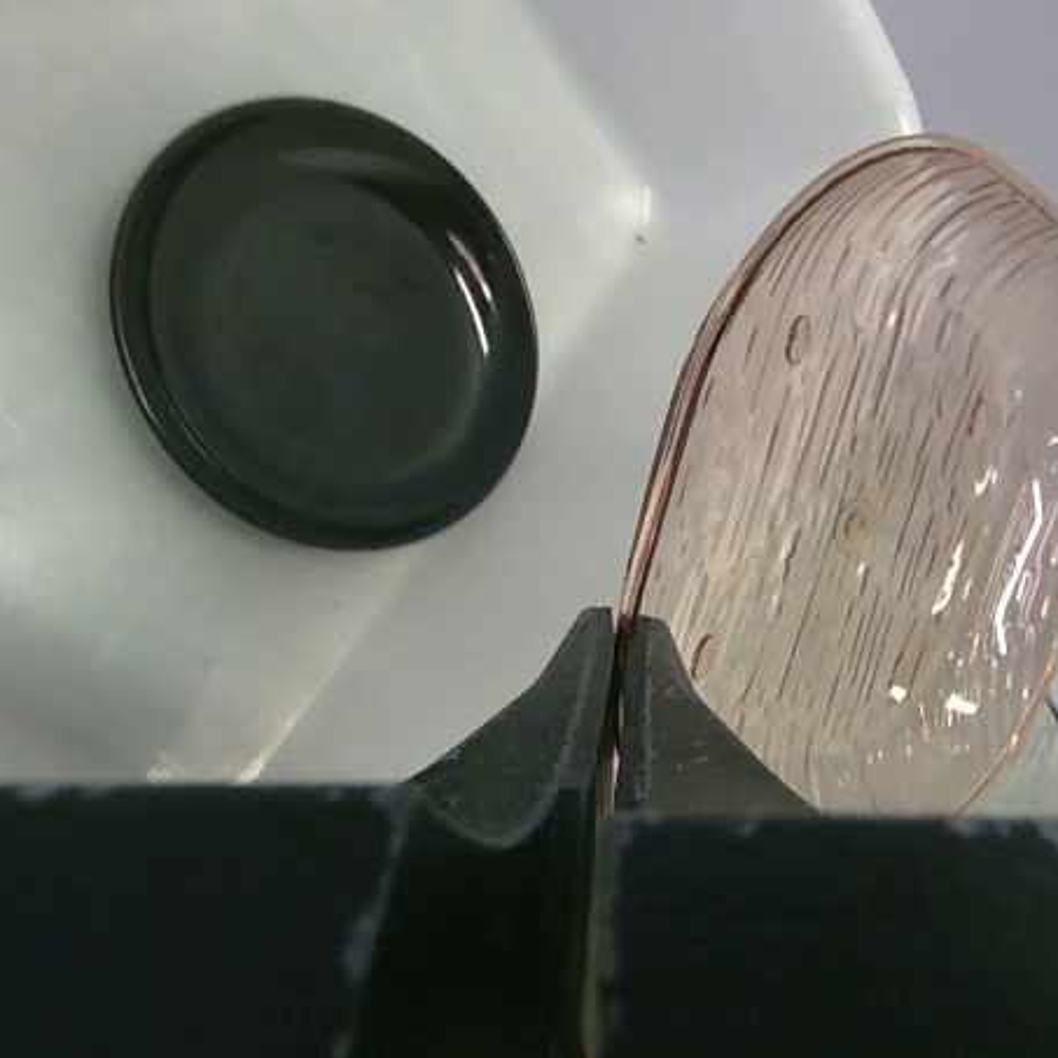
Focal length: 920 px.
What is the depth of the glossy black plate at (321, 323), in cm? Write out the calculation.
Actual span: about 14.6 cm
Edges: (218, 113), (428, 532)
Span in pixels = sqrt((428 - 218)^2 + (532 - 113)^2) = 469 px
Distance from the camera = focal length * actual span / span in pixels = 920 * 14.6 / 469 = 28.6 cm
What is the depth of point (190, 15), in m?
0.287
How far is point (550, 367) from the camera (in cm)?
38.8
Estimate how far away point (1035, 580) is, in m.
0.223
